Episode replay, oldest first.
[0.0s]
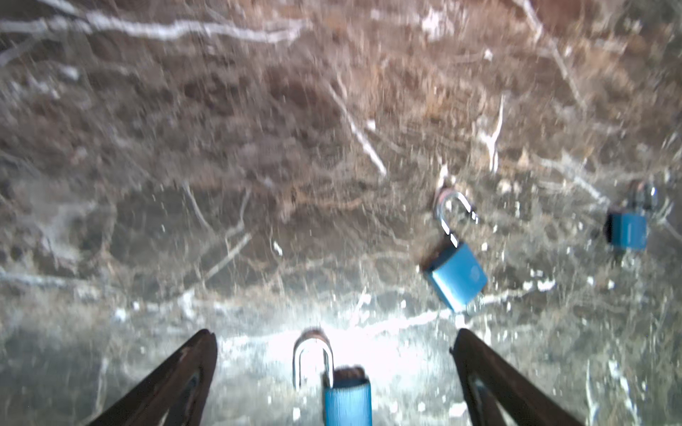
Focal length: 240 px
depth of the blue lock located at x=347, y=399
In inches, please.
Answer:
7.2
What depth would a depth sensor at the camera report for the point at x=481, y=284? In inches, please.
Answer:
8.2
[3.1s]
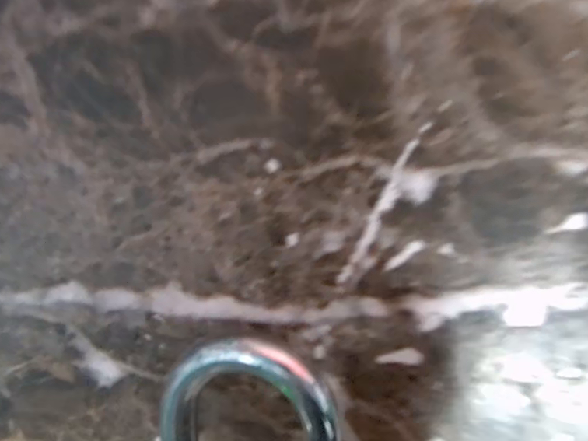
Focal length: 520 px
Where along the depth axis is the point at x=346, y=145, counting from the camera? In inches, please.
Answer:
4.0
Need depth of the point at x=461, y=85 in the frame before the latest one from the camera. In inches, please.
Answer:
9.0
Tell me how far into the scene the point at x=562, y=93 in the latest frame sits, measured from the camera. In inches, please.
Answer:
3.7
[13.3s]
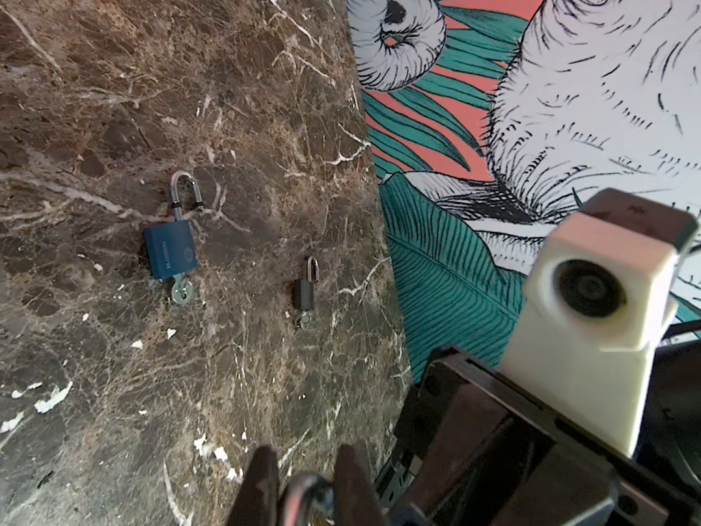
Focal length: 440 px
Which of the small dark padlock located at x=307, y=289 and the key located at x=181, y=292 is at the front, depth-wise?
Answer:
key
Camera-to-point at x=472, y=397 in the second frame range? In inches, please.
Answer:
4.3
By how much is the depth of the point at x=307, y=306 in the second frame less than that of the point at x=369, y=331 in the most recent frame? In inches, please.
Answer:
20.1
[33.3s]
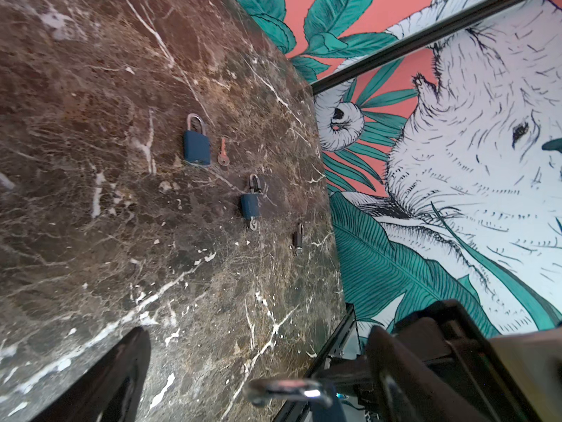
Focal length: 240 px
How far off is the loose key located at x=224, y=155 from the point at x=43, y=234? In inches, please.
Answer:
9.1
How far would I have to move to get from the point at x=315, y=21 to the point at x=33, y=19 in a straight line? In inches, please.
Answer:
24.2
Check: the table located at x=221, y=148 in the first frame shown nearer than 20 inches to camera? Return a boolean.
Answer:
true
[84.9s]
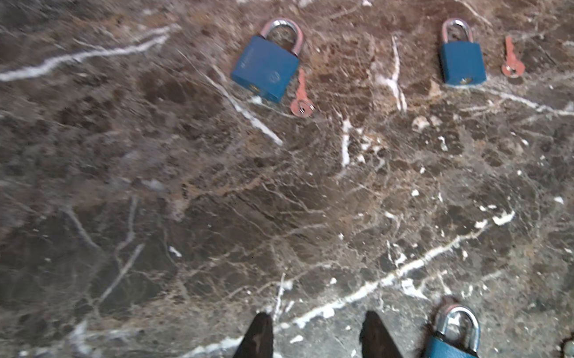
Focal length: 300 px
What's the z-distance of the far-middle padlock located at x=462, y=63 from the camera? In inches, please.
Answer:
9.8
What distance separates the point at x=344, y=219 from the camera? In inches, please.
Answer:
9.3
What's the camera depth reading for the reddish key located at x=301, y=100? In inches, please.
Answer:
9.9
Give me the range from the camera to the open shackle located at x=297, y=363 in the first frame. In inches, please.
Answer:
7.5
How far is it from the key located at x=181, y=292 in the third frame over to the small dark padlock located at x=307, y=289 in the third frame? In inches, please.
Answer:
6.7
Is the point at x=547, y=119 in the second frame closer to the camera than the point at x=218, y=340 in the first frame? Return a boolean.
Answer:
true
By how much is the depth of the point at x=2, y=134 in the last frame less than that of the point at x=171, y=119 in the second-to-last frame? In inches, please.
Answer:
1.5
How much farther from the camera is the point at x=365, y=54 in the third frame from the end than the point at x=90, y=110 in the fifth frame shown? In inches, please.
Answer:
20.5
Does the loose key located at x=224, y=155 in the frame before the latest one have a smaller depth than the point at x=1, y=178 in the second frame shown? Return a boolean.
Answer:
false
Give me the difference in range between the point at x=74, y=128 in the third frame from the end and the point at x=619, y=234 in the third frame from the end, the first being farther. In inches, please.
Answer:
4.3
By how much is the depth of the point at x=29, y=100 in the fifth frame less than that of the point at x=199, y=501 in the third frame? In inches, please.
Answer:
2.8
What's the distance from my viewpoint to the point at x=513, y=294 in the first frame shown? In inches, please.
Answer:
9.1
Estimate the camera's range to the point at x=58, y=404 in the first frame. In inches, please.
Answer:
6.3
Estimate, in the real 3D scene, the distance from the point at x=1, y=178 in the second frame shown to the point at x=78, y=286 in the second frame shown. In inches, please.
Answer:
0.9
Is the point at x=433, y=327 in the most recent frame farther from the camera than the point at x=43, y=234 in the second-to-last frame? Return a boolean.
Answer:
true
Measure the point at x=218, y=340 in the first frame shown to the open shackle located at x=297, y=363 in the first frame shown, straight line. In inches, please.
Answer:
2.4
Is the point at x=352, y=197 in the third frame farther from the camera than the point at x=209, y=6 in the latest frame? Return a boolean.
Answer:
true
